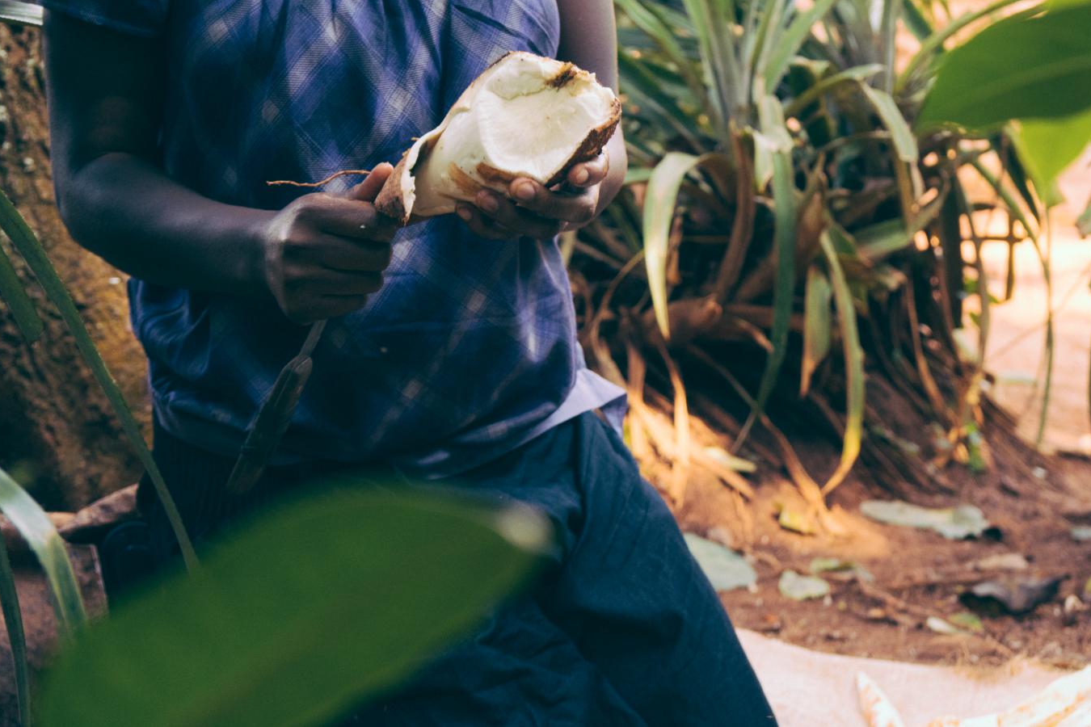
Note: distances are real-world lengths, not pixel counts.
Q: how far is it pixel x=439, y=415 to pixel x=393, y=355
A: 0.2 ft.
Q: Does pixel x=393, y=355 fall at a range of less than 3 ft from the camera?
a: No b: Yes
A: a
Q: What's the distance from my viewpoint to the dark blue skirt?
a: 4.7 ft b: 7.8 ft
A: a
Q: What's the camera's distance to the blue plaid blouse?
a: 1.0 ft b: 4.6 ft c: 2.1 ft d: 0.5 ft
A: b
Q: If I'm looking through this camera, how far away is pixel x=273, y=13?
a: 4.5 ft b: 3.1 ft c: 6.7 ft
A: a
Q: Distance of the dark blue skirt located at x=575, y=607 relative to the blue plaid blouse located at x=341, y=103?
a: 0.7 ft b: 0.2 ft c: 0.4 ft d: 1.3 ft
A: d
